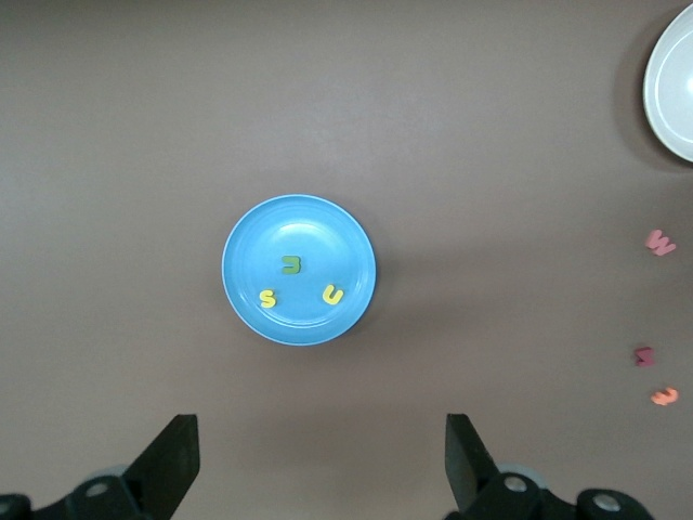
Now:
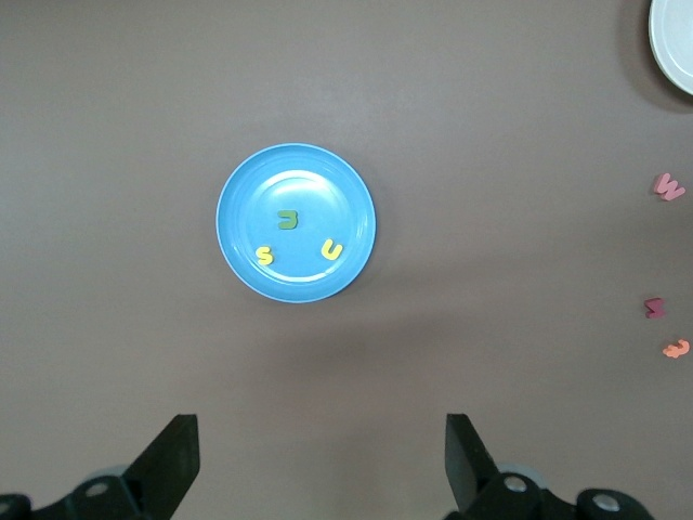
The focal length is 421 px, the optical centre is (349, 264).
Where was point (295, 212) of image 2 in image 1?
[298, 258]
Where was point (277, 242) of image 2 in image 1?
[280, 285]
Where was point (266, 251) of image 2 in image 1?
[270, 295]
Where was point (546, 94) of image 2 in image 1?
[543, 151]
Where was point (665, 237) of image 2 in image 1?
[656, 290]
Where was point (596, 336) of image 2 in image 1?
[586, 382]
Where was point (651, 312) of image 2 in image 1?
[640, 361]
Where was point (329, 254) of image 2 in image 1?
[330, 298]
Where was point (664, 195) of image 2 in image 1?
[655, 250]
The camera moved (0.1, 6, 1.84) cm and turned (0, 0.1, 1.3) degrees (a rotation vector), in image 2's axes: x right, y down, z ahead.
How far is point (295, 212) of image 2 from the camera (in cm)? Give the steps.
In image 1: (298, 258)
Lens distortion: small
With the camera's turn undone = (298, 258) rotated by (0, -0.1, -1.3) degrees = (297, 259)
Parallax in y = 259 - 212 = 47 px
Pixels from centre = 259 - 264 = -5 px
Depth = (focal length * move down - pixels from centre * move ahead) / parallax = (421 * 6 - (-5) * 1.84) / 47 = (2526 - (-9.2)) / 47 = 2535.2 / 47 = 53.9 cm
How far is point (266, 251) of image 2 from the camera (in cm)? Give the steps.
In image 1: (270, 295)
Lens distortion: small
With the camera's turn undone = (270, 295) rotated by (0, -0.1, -1.3) degrees = (270, 297)
Parallax in y = 297 - 251 = 46 px
Pixels from centre = 297 - 264 = 33 px
Depth = (focal length * move down - pixels from centre * move ahead) / parallax = (421 * 6 - 33 * 1.84) / 46 = (2526 - 60.72) / 46 = 2465.28 / 46 = 53.6 cm
